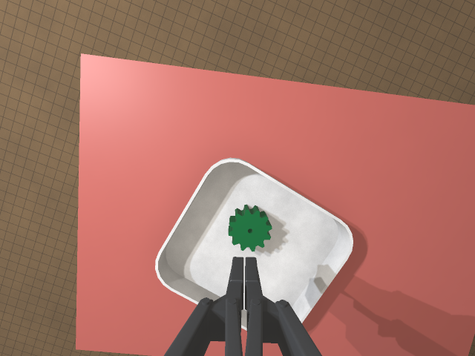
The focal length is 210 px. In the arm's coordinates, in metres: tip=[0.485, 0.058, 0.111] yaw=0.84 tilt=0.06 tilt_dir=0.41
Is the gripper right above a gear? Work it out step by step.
Gear: pixel (248, 222)
Spot straight below the gripper: (241, 235)
Offset right in the image ~ 0.007 m
Offset up in the image ~ 0.016 m
Image right, in the arm's axes = (cos(yaw), sin(yaw)) = (cos(0.84), sin(0.84)) = (0.667, 0.745)
Image up, in the arm's axes = (-sin(yaw), cos(yaw)) = (-0.745, 0.667)
Move = offset right * image right + offset up * image up = 0.007 * (0.667, 0.745) + 0.016 * (-0.745, 0.667) = (-0.007, 0.016) m
Target = tip + move = (0.485, 0.058) + (-0.007, 0.016) = (0.478, 0.074) m
Length of the move = sqrt((-0.007)**2 + 0.016**2) = 0.017 m
Lined up (within 0.02 m)? 0.017 < 0.02, so yes
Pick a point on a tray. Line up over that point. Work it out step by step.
Tray: pixel (283, 258)
Spot straight below the gripper: (241, 235)
Offset right in the image ~ 0.055 m
Offset up in the image ~ -0.041 m
Image right, in the arm's axes = (cos(yaw), sin(yaw)) = (cos(0.84), sin(0.84)) = (0.667, 0.745)
Image up, in the arm's axes = (-sin(yaw), cos(yaw)) = (-0.745, 0.667)
Move = offset right * image right + offset up * image up = 0.055 * (0.667, 0.745) + (-0.041) * (-0.745, 0.667) = (0.067, 0.014) m
Target = tip + move = (0.485, 0.058) + (0.067, 0.014) = (0.552, 0.072) m
Length of the move = sqrt(0.067**2 + 0.014**2) = 0.068 m
Lined up before the move (within 0.02 m)? 0.068 >= 0.02, so no
